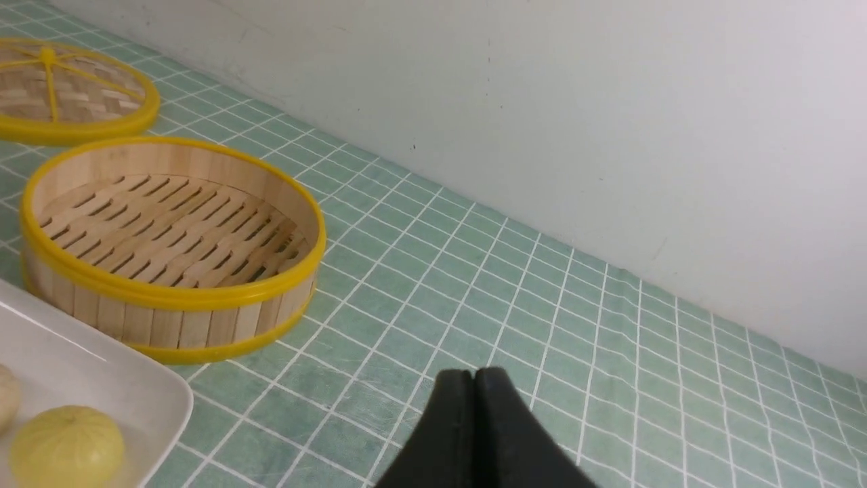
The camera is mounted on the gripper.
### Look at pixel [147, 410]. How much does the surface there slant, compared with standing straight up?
61 deg

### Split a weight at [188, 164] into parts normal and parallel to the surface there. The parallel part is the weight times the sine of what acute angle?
81 deg

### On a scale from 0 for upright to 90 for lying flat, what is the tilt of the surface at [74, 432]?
82 deg

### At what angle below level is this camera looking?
31 deg

